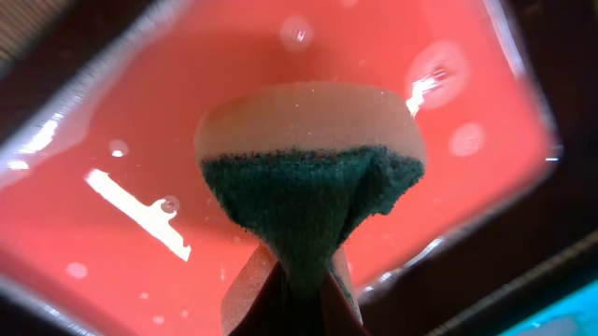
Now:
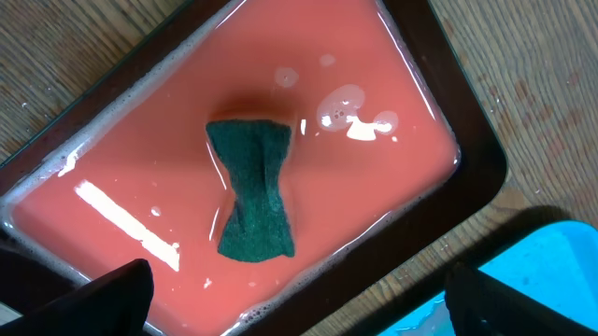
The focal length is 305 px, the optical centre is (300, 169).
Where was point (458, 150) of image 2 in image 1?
[557, 146]
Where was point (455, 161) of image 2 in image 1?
[551, 160]
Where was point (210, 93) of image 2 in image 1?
[216, 66]
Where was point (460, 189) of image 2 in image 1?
[557, 201]
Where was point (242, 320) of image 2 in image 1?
out of view
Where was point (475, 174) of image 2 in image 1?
[581, 180]
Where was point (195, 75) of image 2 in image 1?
[194, 39]
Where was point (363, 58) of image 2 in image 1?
[434, 14]
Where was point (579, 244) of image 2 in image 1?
out of view
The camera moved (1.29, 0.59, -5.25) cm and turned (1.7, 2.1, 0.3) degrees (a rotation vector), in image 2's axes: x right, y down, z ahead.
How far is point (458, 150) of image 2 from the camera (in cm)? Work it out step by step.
Same point in image 1: (557, 146)
Lens distortion: small
Without the rotation = (557, 146) rotated by (-1.7, -2.1, -0.3) degrees = (538, 154)
Shift in x = 538 - 458 = 80 px
Pixels from centre = 538 - 300 = 238 px
Depth = (focal length * move right - pixels from centre * move ahead) / shift = (305 * 1.29 - 238 * (-5.25)) / 80 = (393.45 - (-1249.5)) / 80 = 1642.95 / 80 = 20.5 cm
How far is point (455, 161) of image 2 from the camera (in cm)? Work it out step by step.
Same point in image 1: (551, 160)
Lens distortion: small
Without the rotation = (551, 160) rotated by (-1.7, -2.1, -0.3) degrees = (533, 168)
Shift in x = 533 - 455 = 78 px
Pixels from centre = 533 - 300 = 233 px
Depth = (focal length * move right - pixels from centre * move ahead) / shift = (305 * 1.29 - 233 * (-5.25)) / 78 = (393.45 - (-1223.25)) / 78 = 1616.7 / 78 = 20.7 cm
